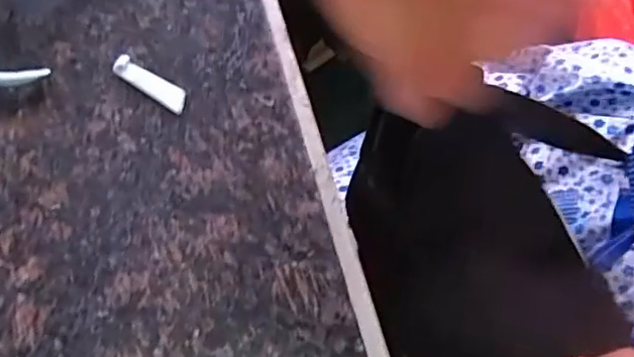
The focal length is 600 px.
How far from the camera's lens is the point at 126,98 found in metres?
0.276

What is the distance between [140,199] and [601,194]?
0.846 feet

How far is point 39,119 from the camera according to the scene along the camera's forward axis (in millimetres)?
271

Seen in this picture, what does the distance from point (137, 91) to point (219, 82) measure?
0.038 metres

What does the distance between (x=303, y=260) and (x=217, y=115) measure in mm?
78

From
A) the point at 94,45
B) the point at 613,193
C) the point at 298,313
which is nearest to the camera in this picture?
the point at 298,313

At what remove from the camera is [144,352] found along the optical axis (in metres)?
0.246

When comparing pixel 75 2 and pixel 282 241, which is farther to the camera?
pixel 75 2

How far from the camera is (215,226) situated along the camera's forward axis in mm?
260

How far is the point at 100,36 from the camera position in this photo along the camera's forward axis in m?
0.283

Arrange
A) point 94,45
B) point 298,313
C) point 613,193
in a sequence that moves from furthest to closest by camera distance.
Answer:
point 613,193
point 94,45
point 298,313

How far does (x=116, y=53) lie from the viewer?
0.921 ft

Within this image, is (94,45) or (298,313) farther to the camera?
(94,45)

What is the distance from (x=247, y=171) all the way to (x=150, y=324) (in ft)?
0.252

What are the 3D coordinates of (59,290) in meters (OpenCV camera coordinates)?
(-0.109, 0.048, 0.252)

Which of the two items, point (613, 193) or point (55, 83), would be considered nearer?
point (55, 83)

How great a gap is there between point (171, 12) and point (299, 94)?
0.073 m

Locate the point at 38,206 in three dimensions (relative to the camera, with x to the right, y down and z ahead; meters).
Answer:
(-0.122, 0.012, 0.261)

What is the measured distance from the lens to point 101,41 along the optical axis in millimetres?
282

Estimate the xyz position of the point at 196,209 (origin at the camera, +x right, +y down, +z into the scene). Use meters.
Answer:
(-0.053, 0.014, 0.262)

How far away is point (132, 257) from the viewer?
25.6cm

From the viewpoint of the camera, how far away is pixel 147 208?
0.262 meters

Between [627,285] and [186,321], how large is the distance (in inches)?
9.42
